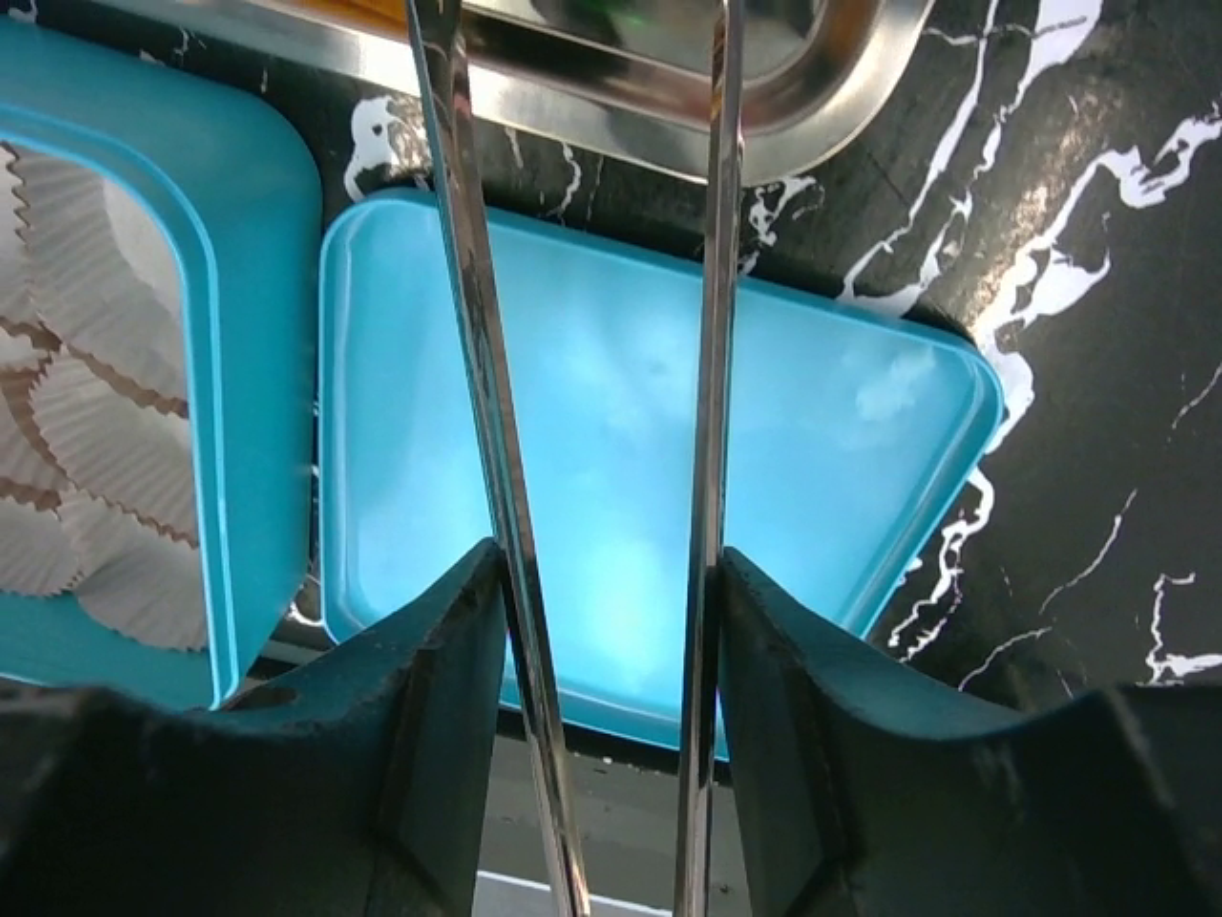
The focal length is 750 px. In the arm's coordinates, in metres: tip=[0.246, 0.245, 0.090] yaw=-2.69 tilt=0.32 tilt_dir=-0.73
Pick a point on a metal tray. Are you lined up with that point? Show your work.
Metal tray: pixel (596, 75)
Where the gripper would land: (647, 385)
Error right in the image: about -0.012 m
Error up in the image: about 0.081 m
Image right, in the arm's axes = (cos(yaw), sin(yaw)) = (cos(-2.69), sin(-2.69)) = (-0.900, -0.436)
Image up, in the arm's axes = (-sin(yaw), cos(yaw)) = (0.436, -0.900)
Move = error right * image right + error up * image up = -0.012 * (-0.900, -0.436) + 0.081 * (0.436, -0.900) = (0.046, -0.068) m
Target = tip + move = (0.246, 0.245) + (0.046, -0.068) = (0.292, 0.177) m
Distance to move = sqrt(0.046^2 + (-0.068)^2) = 0.082 m
Lined up (within 0.02 m)? 0.082 >= 0.02, so no
